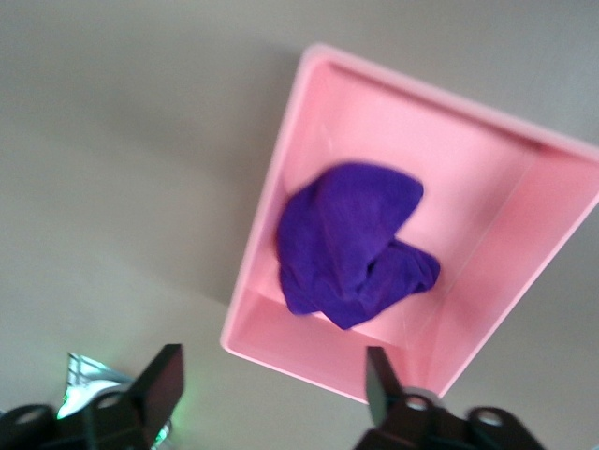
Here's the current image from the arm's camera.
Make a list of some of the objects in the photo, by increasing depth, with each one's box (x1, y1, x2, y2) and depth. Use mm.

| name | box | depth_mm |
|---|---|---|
| pink plastic bin | [222, 45, 599, 401] | 378 |
| purple cloth | [277, 163, 440, 329] | 385 |

